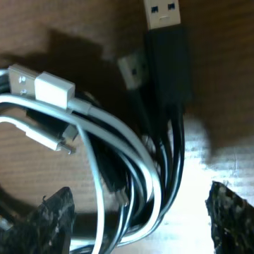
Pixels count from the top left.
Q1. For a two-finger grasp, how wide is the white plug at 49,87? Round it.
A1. 0.01 m

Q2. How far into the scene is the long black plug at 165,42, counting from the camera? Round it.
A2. 0.08 m

